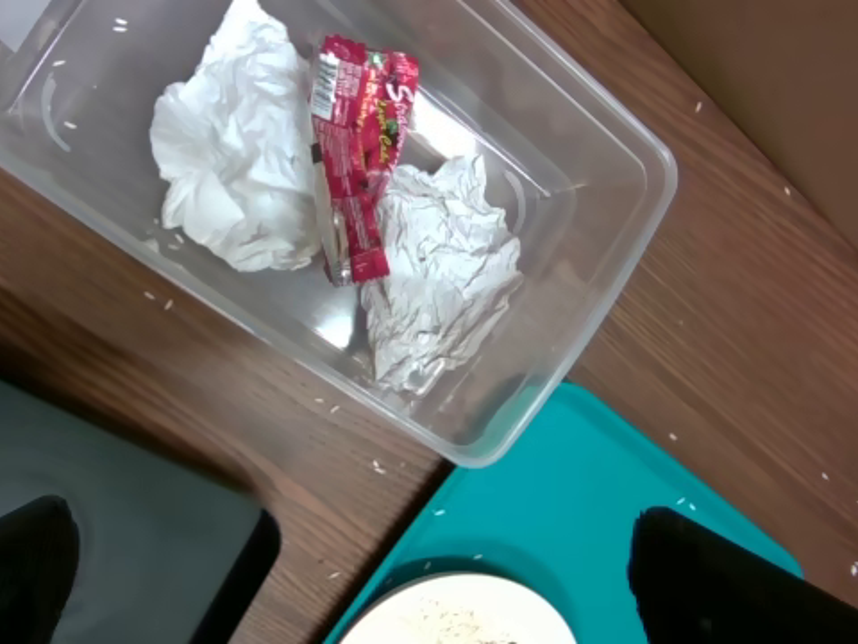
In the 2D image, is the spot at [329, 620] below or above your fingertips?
Below.
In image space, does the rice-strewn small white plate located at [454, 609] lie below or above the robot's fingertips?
Below.
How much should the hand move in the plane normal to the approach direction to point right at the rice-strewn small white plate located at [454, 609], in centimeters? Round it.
right 7, then down 27
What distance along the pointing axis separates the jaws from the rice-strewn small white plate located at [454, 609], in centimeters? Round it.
20
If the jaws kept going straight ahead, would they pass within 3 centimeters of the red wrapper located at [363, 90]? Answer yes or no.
No.
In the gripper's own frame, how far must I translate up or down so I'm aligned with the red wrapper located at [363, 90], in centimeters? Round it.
up 5
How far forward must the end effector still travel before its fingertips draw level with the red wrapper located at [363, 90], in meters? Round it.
0.28
